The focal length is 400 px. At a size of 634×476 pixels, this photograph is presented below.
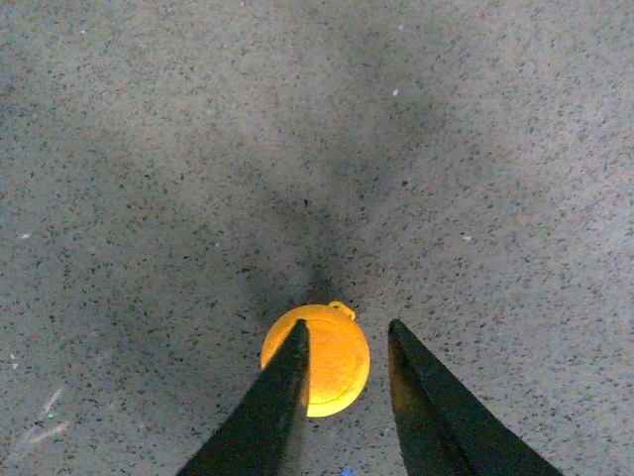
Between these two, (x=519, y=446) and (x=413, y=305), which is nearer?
(x=519, y=446)

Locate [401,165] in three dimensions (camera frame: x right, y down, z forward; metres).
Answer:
(0.043, -0.040, 0.201)

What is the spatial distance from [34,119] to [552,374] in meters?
0.29

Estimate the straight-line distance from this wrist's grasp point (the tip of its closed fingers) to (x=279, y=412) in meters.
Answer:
0.04

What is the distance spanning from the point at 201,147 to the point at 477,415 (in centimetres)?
17.8

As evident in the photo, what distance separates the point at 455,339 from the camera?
0.615ft

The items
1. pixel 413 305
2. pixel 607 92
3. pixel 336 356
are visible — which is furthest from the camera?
pixel 607 92

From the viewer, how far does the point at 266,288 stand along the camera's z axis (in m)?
0.19

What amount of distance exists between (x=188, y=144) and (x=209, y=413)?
0.433ft

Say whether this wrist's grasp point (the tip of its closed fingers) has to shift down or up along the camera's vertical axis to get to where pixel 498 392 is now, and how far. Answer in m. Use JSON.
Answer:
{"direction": "down", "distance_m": 0.048}

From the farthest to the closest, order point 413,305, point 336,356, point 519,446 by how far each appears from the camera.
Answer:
point 413,305 > point 336,356 > point 519,446

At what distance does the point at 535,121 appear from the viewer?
0.21m

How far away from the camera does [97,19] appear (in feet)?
0.70

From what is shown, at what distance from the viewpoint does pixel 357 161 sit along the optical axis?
201mm

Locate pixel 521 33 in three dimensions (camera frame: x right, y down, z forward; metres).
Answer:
(0.112, -0.115, 0.215)

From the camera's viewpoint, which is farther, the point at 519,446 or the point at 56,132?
the point at 56,132

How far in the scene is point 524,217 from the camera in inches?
7.81

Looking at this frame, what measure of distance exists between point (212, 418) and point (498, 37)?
0.806 feet

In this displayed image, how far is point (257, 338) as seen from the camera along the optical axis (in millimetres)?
186

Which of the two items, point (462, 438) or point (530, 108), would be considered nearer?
point (462, 438)

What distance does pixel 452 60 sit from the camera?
211 millimetres

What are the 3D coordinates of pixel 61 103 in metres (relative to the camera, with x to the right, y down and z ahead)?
(-0.134, -0.073, 0.205)

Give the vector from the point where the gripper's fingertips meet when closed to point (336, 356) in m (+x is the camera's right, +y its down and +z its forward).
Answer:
(-0.002, 0.011, 0.015)

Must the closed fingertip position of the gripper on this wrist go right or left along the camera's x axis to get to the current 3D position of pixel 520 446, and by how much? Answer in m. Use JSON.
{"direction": "right", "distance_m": 0.024}

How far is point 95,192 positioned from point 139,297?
5.8cm

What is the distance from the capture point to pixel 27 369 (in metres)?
0.18

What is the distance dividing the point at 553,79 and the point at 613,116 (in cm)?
3.7
